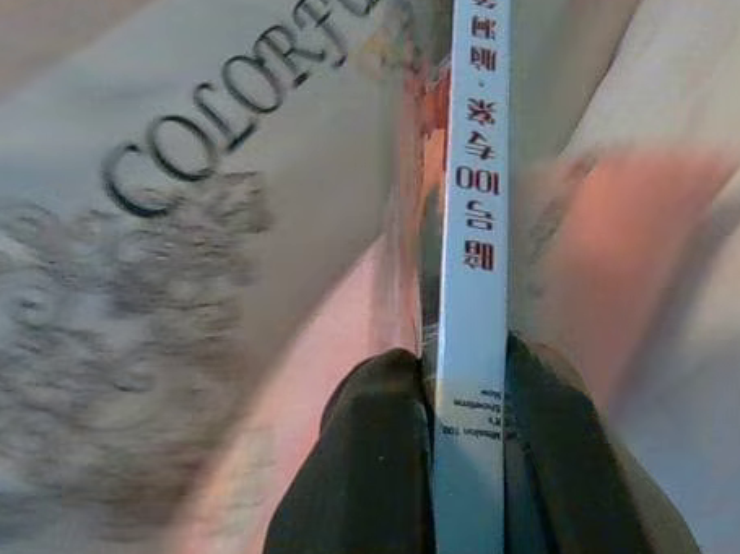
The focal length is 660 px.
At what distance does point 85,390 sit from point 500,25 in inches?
16.48

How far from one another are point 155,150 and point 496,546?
0.492 metres

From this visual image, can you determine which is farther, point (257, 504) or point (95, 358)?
point (95, 358)

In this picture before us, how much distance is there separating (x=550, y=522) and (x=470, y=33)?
0.246 ft

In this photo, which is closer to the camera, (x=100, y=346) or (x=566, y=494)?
(x=566, y=494)

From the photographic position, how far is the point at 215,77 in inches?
21.63

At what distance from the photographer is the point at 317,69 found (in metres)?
0.586

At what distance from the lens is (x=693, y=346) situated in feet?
1.086

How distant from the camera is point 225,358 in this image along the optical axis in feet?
1.626

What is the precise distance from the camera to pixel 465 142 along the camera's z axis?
3.79 inches

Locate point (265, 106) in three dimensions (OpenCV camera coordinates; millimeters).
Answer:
(-87, -142, 558)

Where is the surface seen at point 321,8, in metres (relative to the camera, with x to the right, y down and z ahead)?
(-0.044, -0.243, 0.609)

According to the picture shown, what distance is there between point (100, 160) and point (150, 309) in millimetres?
118

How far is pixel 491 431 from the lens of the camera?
0.259 ft

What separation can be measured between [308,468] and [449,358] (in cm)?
2.4

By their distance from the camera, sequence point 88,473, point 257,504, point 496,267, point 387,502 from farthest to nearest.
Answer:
point 88,473, point 257,504, point 496,267, point 387,502

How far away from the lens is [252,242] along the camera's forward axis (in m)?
0.524

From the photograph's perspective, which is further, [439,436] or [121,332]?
[121,332]

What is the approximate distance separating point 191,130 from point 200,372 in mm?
192

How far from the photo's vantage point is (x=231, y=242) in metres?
0.517

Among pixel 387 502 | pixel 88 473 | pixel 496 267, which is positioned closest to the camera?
pixel 387 502

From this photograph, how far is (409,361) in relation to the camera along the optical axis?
0.089 meters

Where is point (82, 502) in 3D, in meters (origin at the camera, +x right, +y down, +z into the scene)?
(-0.185, 0.146, 0.420)
